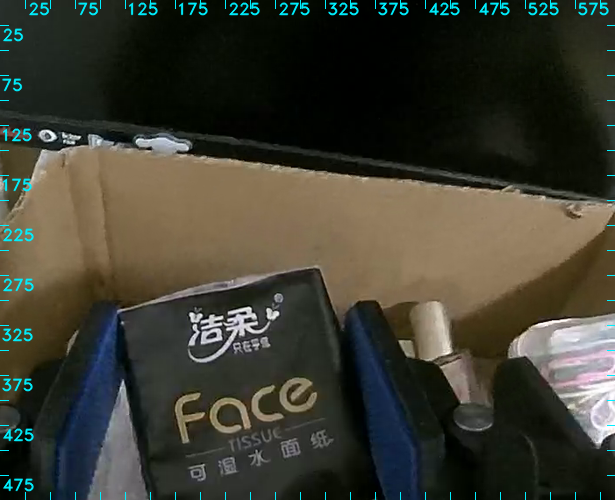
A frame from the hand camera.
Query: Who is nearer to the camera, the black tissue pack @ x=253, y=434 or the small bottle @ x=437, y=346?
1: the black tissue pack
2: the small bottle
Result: 1
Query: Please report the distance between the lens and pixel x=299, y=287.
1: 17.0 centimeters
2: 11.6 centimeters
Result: 2
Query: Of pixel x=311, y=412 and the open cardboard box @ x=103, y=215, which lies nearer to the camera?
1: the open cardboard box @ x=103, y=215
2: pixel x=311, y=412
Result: 2
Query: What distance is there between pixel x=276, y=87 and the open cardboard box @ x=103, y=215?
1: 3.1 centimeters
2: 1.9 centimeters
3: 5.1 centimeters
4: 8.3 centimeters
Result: 4
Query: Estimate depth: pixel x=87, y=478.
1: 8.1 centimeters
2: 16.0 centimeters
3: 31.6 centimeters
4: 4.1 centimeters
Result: 1
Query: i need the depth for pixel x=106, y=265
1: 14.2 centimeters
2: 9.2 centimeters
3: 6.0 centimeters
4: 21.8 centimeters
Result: 4
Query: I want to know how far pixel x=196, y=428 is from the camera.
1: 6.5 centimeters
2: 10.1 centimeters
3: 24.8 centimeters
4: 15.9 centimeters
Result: 2
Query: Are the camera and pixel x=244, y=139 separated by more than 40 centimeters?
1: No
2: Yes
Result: 1
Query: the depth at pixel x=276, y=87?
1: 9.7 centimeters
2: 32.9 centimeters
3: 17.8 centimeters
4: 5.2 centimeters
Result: 3
